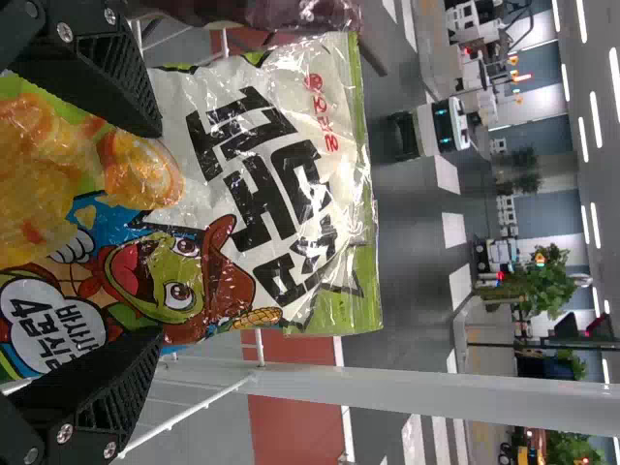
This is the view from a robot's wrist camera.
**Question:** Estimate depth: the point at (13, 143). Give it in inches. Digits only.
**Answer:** 6.0

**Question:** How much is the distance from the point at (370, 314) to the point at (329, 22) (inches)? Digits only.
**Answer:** 6.7

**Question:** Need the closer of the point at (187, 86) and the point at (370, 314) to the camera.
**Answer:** point at (187, 86)

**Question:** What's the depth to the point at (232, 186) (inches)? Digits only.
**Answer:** 7.1

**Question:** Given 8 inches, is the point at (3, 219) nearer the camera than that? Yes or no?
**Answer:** Yes.

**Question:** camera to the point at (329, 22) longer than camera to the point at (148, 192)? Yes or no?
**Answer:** Yes.

